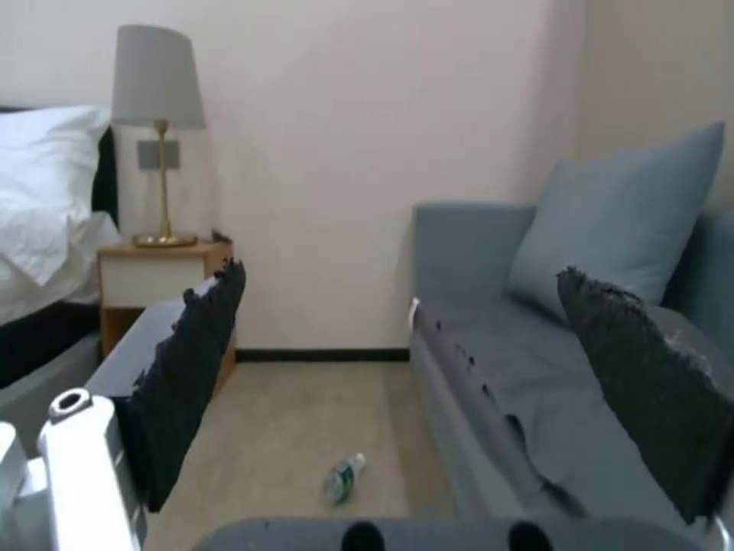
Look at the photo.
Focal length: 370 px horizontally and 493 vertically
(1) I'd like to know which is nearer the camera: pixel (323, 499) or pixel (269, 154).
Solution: pixel (323, 499)
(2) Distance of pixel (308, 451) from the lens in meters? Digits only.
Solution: 1.17
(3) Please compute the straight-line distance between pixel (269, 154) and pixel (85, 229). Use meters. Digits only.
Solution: 0.74
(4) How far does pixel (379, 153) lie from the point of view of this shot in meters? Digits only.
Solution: 1.69
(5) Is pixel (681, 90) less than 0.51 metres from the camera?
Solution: no
